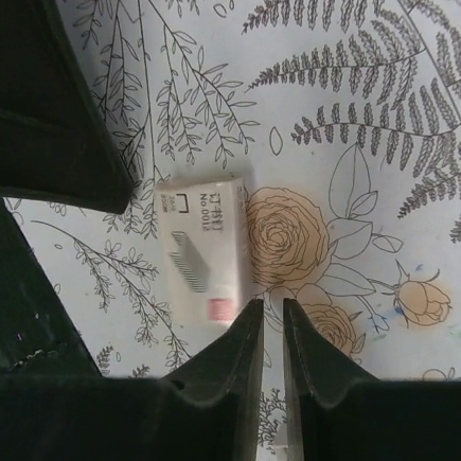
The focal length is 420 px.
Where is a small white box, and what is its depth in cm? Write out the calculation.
Position in the image: (208, 250)
Edges: (163, 259), (248, 253)
Span in the image = sqrt((248 - 163)^2 + (259 - 253)^2) = 85 px
Actual span: about 3.1 cm
Depth = focal length * actual span / span in the image = 420 * 3.1 / 85 = 15.3 cm
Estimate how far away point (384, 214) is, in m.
0.143
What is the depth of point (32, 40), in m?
0.112
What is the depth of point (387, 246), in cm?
14.6
